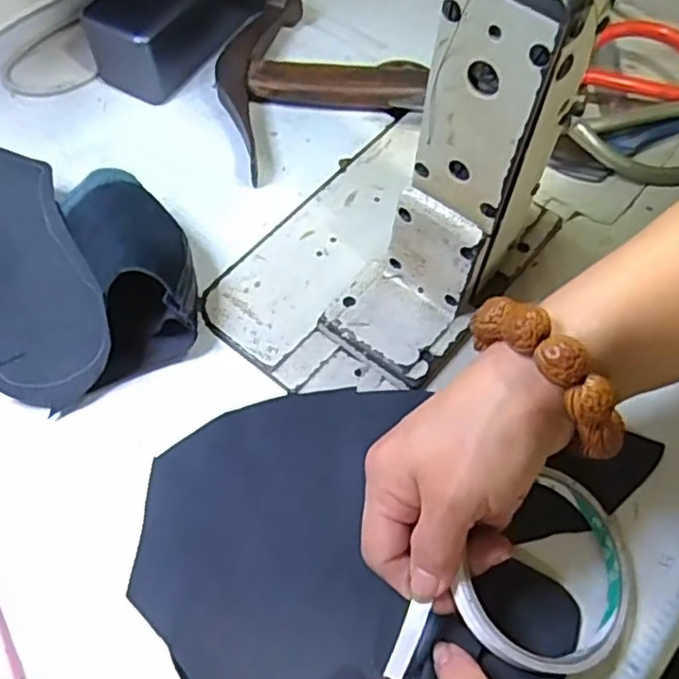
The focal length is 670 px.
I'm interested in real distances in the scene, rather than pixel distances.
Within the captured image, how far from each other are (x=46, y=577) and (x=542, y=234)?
0.32 m

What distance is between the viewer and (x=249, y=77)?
438mm

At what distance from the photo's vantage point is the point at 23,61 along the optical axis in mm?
467

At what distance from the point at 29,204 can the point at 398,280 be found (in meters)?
0.20

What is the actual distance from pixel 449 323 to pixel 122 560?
202 millimetres

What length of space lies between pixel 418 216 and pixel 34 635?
25.9cm

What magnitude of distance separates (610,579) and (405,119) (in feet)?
0.97

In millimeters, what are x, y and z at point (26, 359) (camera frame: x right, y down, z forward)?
(-159, 11, 334)

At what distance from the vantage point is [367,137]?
0.44 metres

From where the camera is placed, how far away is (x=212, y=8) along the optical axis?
1.626 ft

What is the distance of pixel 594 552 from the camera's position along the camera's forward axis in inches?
12.22

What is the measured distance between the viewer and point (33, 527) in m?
0.31

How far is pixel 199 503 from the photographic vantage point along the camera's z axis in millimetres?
312

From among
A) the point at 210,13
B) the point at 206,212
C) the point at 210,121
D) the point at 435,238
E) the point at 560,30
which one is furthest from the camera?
the point at 210,13

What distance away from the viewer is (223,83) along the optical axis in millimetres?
433

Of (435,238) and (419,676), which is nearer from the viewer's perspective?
(419,676)

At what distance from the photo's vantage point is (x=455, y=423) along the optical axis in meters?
0.25

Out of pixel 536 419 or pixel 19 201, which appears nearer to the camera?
pixel 536 419

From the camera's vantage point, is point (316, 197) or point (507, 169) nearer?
point (507, 169)

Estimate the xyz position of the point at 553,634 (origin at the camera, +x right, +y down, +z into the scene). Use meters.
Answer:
(0.094, 0.130, 0.292)

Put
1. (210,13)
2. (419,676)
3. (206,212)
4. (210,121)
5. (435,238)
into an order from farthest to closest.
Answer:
(210,13) > (210,121) > (206,212) > (435,238) > (419,676)

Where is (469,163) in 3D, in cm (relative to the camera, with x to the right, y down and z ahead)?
(5.5, -7.5, 29.6)

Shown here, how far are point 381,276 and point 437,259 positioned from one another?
0.04m
